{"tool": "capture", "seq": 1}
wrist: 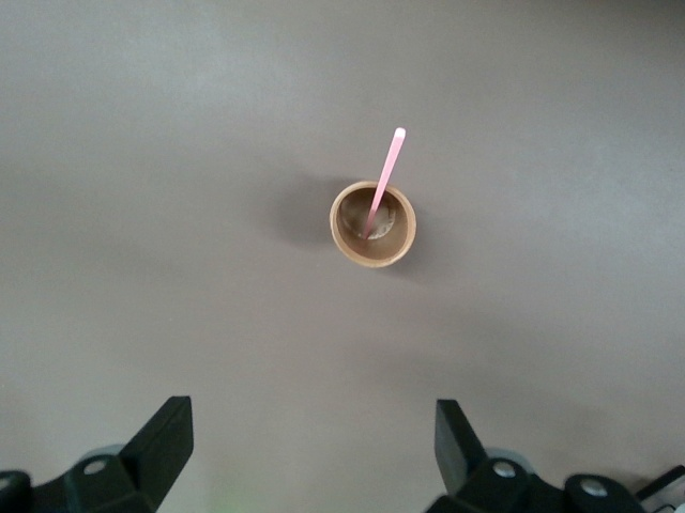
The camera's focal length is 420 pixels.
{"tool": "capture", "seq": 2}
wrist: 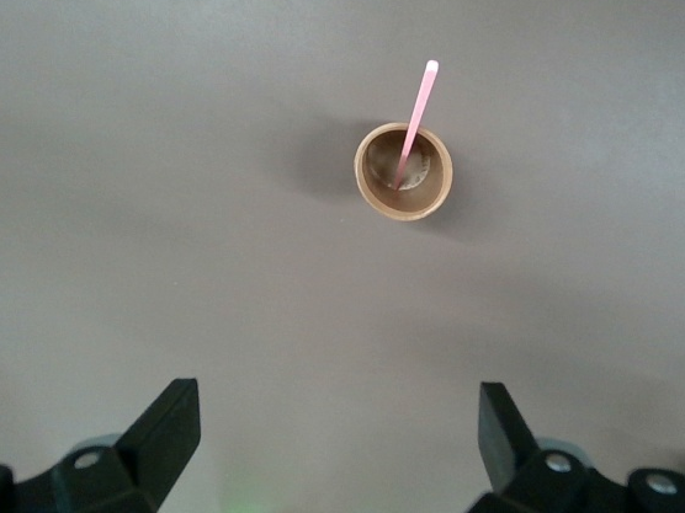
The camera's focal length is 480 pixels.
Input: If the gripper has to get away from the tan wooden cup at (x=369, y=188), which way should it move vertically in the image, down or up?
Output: down
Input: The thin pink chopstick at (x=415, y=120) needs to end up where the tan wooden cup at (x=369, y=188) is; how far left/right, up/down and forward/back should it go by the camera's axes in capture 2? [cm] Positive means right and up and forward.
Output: (-3.5, -4.8, +5.1)
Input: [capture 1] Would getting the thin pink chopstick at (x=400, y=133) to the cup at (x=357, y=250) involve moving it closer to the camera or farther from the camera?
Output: farther
